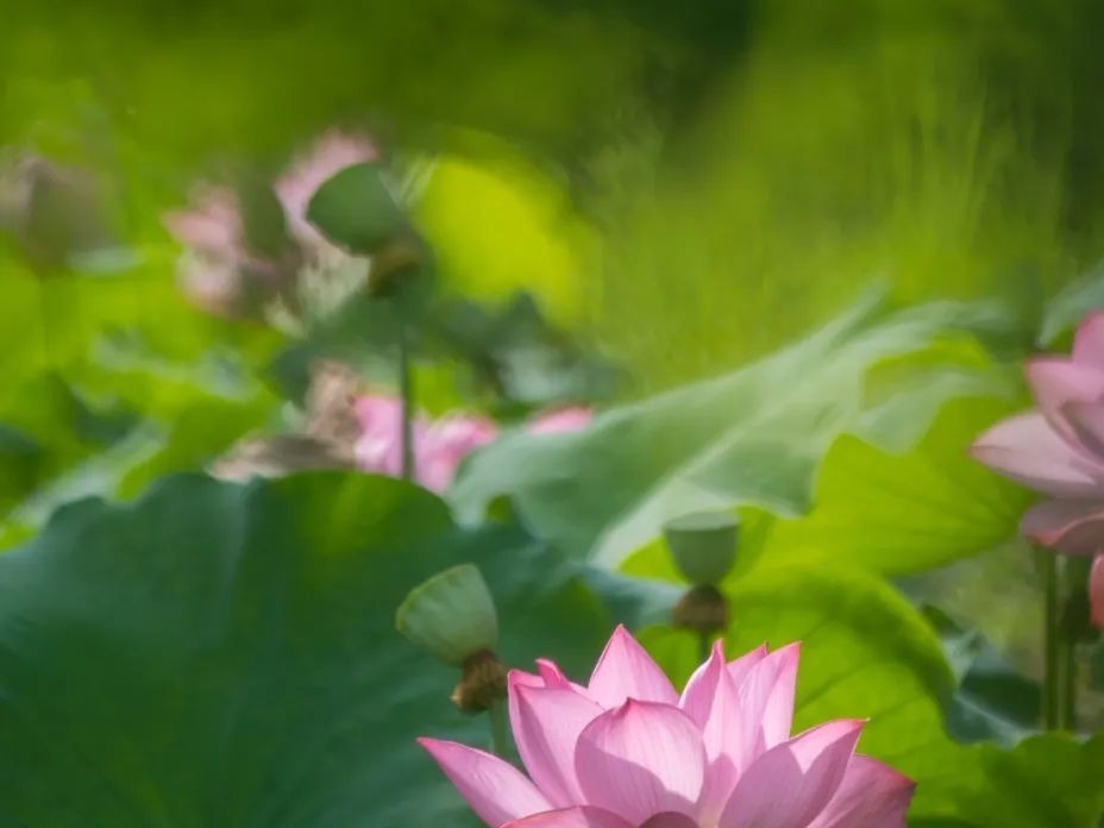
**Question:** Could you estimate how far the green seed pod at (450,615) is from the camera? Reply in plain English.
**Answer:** Roughly 4.1 feet.

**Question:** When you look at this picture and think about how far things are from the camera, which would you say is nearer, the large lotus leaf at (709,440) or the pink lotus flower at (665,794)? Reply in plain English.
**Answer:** The pink lotus flower is the nearer one.

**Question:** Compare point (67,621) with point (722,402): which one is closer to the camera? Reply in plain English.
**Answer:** Going with point (67,621).

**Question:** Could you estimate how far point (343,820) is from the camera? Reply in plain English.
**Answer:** Point (343,820) sits about 4.7 feet away.

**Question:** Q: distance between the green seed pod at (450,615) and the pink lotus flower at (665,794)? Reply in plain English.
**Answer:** Best guess: 0.6 feet.

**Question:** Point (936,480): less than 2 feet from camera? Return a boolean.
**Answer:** false

